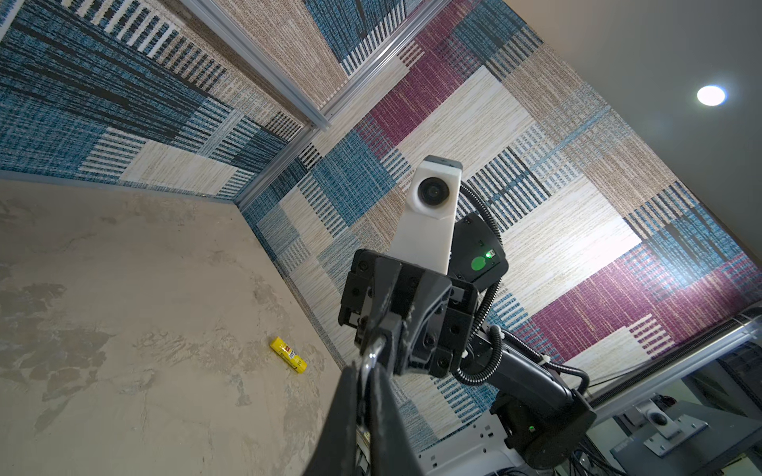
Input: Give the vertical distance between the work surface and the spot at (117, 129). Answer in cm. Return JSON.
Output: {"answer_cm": 10.2}
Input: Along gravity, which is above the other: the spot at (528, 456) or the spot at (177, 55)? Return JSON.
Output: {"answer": "spot at (528, 456)"}
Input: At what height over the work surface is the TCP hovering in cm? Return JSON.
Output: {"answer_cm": 38.8}
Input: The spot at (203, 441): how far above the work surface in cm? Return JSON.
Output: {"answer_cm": 0.0}
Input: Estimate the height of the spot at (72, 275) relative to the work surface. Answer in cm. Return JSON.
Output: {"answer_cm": 0.0}
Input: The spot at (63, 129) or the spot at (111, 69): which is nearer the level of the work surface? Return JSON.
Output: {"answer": "spot at (63, 129)"}
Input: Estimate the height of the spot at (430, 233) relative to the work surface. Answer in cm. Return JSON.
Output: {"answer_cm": 43.4}
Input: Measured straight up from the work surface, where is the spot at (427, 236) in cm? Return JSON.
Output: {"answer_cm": 43.1}
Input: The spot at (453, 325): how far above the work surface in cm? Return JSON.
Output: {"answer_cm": 40.7}
